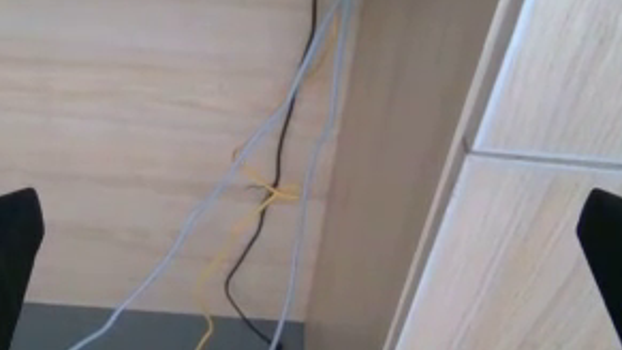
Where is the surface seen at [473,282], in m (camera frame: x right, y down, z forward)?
(0.100, 0.068, 0.444)

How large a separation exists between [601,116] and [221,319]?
105.1 cm

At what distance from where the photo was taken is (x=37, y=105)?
1020 mm

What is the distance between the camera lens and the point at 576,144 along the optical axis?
367 millimetres

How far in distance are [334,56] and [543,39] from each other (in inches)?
24.71

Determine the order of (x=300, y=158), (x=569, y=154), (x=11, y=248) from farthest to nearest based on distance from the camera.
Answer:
(x=300, y=158) → (x=569, y=154) → (x=11, y=248)

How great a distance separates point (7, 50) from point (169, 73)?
0.223m

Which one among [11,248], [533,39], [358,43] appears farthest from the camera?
[358,43]

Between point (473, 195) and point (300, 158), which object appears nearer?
point (473, 195)

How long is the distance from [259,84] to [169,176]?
0.226 metres

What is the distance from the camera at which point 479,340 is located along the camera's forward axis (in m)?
0.486

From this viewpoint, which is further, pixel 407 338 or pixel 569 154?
pixel 407 338

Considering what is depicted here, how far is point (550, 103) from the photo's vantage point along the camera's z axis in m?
0.352

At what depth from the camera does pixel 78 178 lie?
110.7 centimetres

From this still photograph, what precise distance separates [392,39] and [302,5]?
0.289m

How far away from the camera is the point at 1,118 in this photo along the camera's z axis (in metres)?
1.036

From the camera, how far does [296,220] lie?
3.798 feet

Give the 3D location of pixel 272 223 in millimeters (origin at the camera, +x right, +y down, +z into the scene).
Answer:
(-65, 83, 1163)

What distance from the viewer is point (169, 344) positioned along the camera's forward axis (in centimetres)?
125.9

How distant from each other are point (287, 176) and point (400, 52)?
51.7 centimetres

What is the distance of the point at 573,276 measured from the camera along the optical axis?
1.433 ft

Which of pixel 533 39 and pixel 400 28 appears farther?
pixel 400 28

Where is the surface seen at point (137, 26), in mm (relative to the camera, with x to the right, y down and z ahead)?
(-227, -191, 938)
